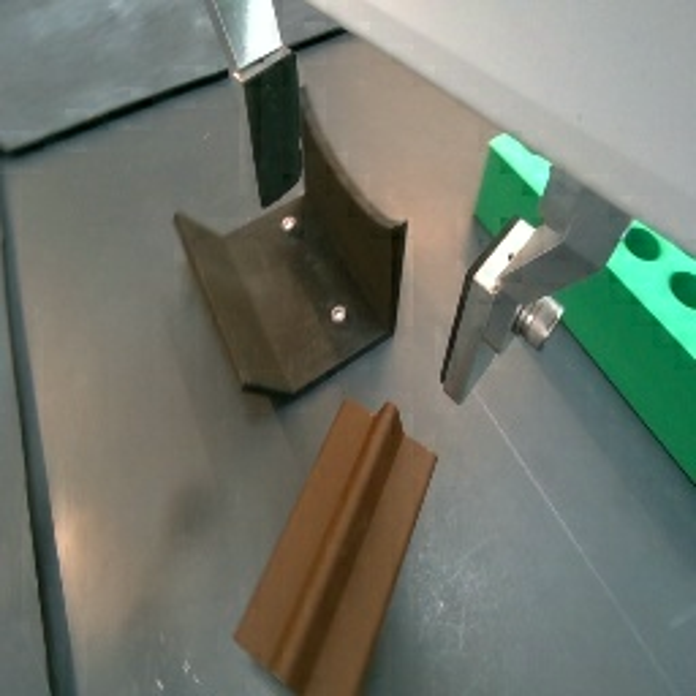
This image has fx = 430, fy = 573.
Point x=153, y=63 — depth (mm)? I'd estimate 399 mm.
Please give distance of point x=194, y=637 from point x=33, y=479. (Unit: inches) 4.8 in or so.
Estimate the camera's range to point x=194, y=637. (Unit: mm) About 207 mm from the camera.
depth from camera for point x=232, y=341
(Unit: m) I'd estimate 0.242 m.
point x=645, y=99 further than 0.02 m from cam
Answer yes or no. Yes
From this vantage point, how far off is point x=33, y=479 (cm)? Looks like 24.4 cm.
